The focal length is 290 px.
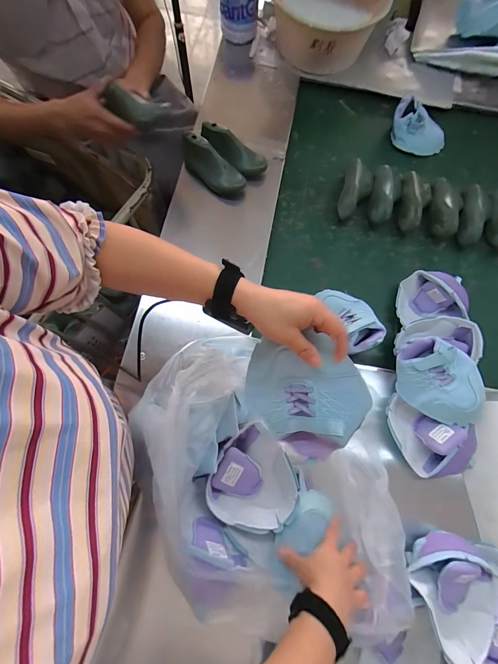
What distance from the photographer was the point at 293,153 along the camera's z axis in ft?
2.536

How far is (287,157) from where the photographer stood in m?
0.753

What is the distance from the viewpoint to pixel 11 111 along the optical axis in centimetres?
63.9

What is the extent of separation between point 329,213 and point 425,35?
24.66 inches

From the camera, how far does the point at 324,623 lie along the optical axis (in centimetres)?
31.7

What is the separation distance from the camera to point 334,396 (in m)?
0.352

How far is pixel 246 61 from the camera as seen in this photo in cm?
85.9

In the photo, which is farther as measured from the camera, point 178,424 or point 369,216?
point 369,216

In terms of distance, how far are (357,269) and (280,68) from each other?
0.631m

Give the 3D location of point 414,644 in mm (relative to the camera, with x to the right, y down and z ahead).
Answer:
(265, 501, 470)

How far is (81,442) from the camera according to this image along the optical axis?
219mm

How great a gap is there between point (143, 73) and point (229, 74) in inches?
9.72

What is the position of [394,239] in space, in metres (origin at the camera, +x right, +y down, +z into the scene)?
(0.360, -0.230, 0.728)

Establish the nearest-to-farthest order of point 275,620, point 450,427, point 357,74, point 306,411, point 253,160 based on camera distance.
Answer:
point 306,411
point 275,620
point 450,427
point 253,160
point 357,74

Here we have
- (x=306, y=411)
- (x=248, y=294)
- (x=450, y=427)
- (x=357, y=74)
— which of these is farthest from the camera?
(x=357, y=74)

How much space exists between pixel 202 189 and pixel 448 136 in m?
0.698

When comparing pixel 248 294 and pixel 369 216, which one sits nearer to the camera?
pixel 248 294

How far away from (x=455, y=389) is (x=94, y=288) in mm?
607

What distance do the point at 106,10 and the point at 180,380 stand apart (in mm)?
912

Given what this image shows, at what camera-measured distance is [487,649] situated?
42.7 centimetres

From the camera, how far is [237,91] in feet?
2.730

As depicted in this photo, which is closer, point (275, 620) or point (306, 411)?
point (306, 411)

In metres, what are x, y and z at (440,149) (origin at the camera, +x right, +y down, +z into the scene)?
(0.510, -0.487, 0.781)
